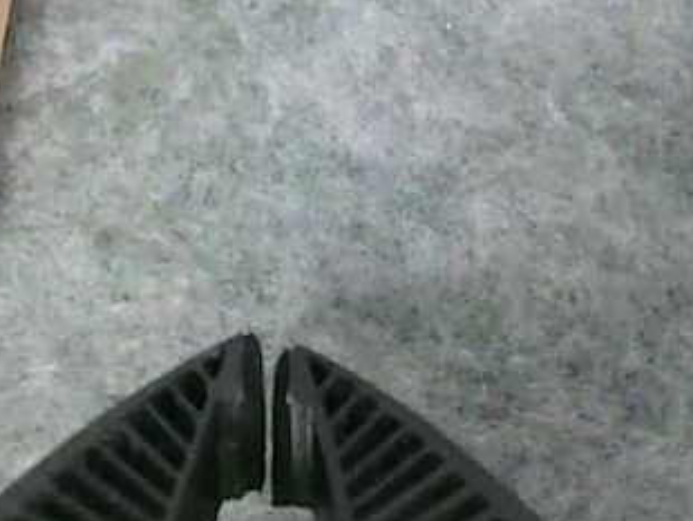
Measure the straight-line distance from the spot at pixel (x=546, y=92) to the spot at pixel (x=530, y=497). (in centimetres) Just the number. 6.8
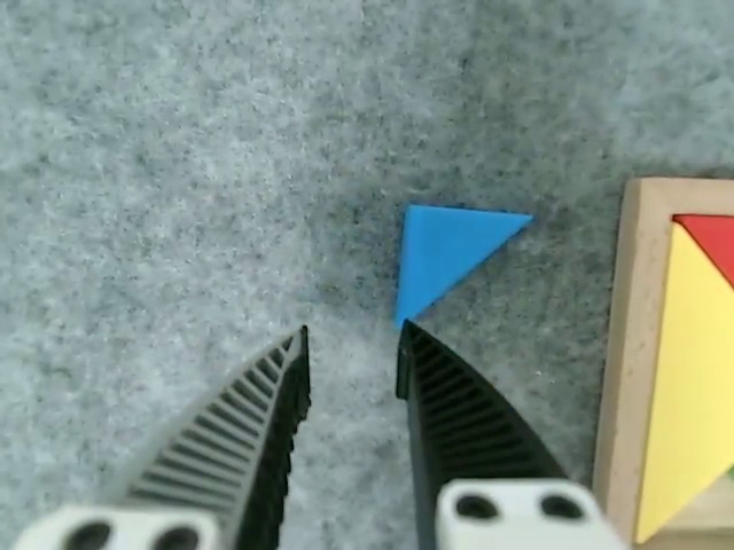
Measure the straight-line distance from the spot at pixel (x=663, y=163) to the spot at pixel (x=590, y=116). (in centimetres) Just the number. 2.4
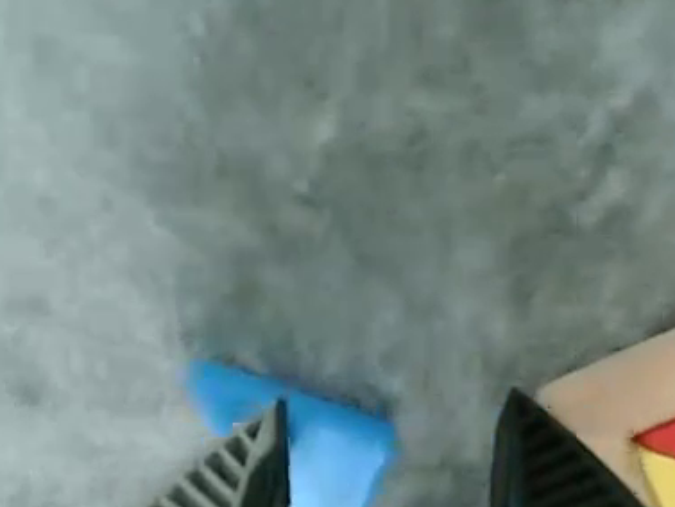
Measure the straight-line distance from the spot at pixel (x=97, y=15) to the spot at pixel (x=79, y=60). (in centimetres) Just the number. 0.8
